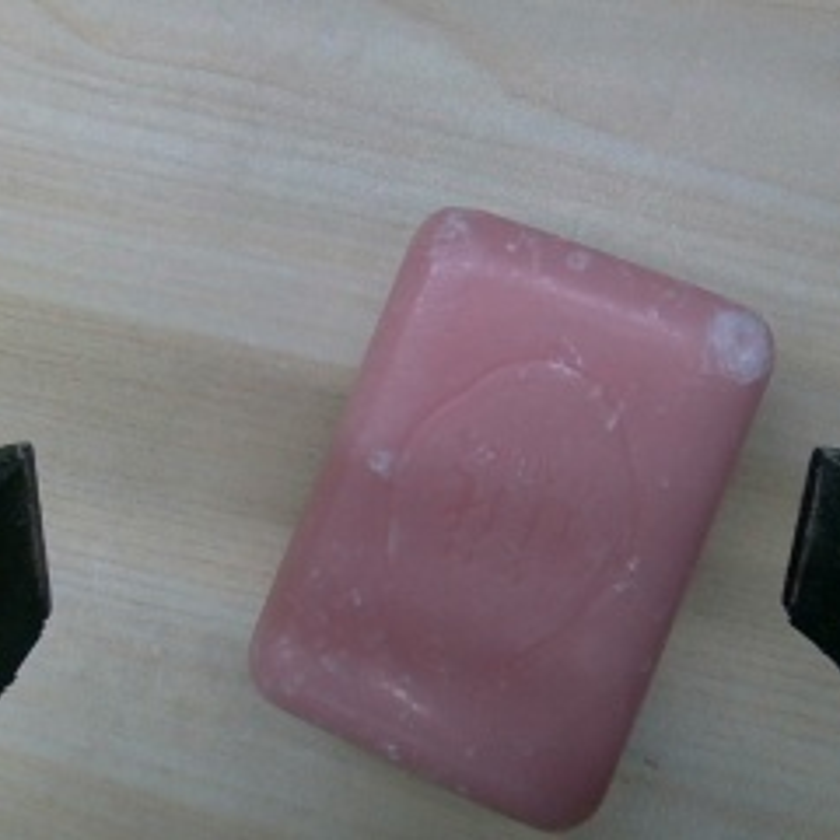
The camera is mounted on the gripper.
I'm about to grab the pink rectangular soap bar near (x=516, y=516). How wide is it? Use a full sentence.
Edge to edge, the pink rectangular soap bar near (x=516, y=516) spans 51 millimetres.
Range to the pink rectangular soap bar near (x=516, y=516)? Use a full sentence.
Seen from the camera, the pink rectangular soap bar near (x=516, y=516) lies at a depth of 102 millimetres.
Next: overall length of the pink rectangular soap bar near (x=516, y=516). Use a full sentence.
Based on the photo, the length of the pink rectangular soap bar near (x=516, y=516) is estimated at 76 millimetres.
